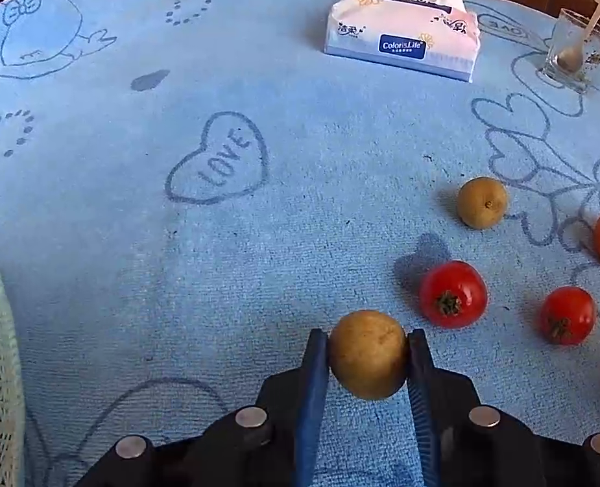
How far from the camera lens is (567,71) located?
0.32 metres

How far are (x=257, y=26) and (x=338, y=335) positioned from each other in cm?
34.1

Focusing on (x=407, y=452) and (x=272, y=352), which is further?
(x=272, y=352)

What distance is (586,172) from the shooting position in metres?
0.23

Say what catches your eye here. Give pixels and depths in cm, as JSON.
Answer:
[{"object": "yellow-brown fruit", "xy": [369, 361], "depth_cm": 10.8}]

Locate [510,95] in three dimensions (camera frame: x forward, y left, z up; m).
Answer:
(0.283, -0.171, 0.126)

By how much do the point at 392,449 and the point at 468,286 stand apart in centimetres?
6.9

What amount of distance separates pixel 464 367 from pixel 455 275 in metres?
0.04

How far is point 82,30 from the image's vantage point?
0.35 m

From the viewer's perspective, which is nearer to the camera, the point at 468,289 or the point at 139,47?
the point at 468,289

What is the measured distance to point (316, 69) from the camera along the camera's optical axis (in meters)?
0.29

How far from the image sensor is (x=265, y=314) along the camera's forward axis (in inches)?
6.40

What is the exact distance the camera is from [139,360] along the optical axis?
0.483 feet

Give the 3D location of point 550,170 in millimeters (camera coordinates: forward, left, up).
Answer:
(226, -165, 50)

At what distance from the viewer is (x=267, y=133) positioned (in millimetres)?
240

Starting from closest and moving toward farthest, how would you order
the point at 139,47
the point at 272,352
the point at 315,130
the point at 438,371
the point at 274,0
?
the point at 438,371
the point at 272,352
the point at 315,130
the point at 139,47
the point at 274,0

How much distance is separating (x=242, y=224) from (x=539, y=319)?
14.9 cm

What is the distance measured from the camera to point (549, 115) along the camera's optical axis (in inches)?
10.72
